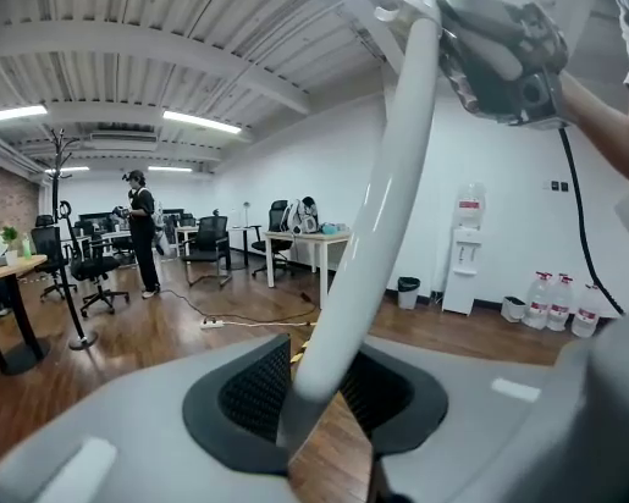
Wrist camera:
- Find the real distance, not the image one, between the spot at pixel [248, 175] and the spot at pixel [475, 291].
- Around 4.51 metres, point to point.
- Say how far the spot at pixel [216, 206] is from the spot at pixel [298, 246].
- ~3.51 metres
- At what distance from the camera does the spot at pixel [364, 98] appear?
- I'd estimate 2.05 metres.
